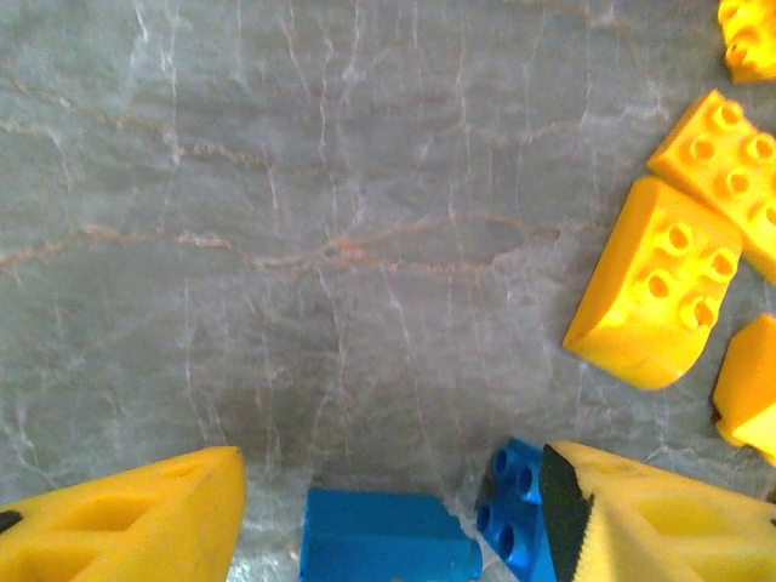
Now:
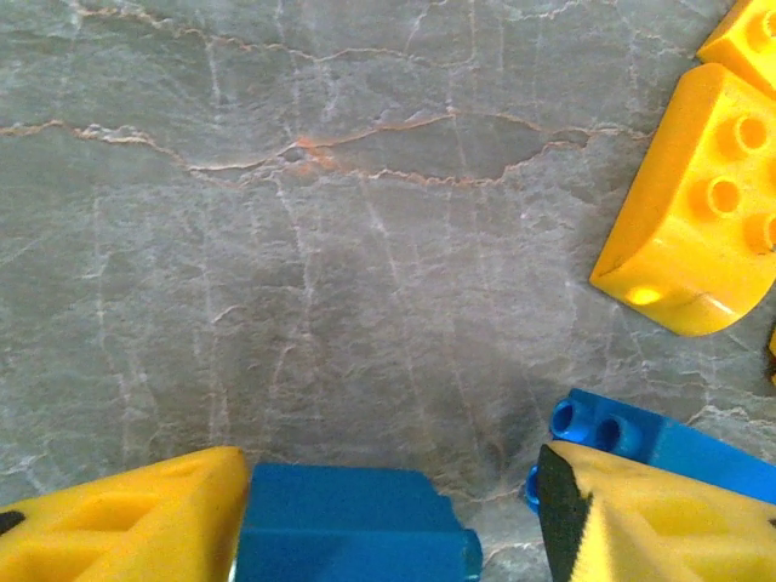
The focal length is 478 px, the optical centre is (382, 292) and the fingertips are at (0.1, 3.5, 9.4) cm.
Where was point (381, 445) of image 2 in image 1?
[398, 477]
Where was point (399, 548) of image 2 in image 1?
[412, 550]
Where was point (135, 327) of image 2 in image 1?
[212, 384]
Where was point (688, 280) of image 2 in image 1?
[637, 347]
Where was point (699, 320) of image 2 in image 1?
[650, 377]
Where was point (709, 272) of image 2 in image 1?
[653, 340]
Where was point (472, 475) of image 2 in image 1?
[469, 501]
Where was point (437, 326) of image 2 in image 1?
[440, 382]
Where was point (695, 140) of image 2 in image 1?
[638, 240]
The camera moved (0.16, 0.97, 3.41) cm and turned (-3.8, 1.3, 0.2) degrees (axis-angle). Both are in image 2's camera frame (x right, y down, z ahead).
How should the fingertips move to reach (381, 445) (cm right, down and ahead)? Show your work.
Same point in image 1: (398, 477)
Lens distortion: small
Without the rotation = (398, 477) rotated by (3.8, -1.3, -0.2) degrees = (387, 441)
Parallax in x = 387 - 381 = 6 px, too small to triangulate
Depth ≈ 11.1 cm
Right of the camera = (x - centre x) * depth / focal length = (381 - 382) * 11.1 / 478 = 0.0 cm
Down from the camera = (y - centre y) * depth / focal length = (445 - 292) * 11.1 / 478 = 3.6 cm
Offset = (right, down, depth) - fingertips = (0.0, 3.6, 11.1) - (0.1, 3.5, 9.4) = (-0.1, 0.1, 1.7) cm
Between the fingers? no
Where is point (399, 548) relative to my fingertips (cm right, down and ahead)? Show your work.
Same point in image 1: (412, 550)
Lens distortion: small
Without the rotation = (412, 550) rotated by (3.8, -1.3, -0.2) degrees = (401, 510)
Parallax in y = 510 - 548 = -38 px
Pixels from centre = 510 - 292 = 218 px
Depth = (focal length * move down - pixels from centre * move ahead) / parallax = (478 * 0.97 - 218 * 3.41) / (-38) = (463.66 - 743.38) / (-38) = -279.72 / (-38) = 7.4 cm
Right of the camera = (x - centre x) * depth / focal length = (399 - 382) * 7.4 / 478 = 0.3 cm
Down from the camera = (y - centre y) * depth / focal length = (548 - 292) * 7.4 / 478 = 4.0 cm
Offset = (right, down, depth) - fingertips = (0.3, 4.0, 7.4) - (0.1, 3.5, 9.4) = (0.2, 0.5, -2.0) cm
Between the fingers? yes
